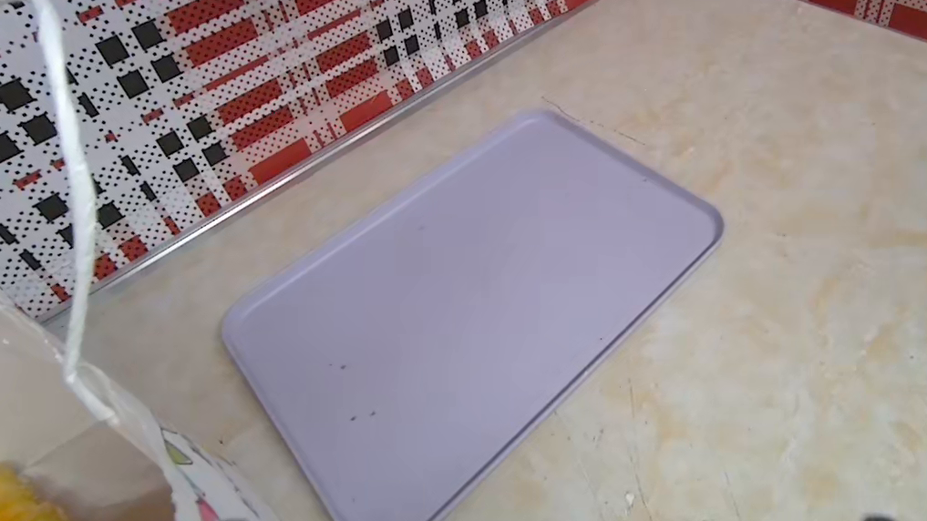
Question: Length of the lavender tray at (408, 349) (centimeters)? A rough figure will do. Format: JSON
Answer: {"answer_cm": 38}

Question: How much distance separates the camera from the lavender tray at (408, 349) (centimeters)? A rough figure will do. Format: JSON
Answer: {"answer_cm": 49}

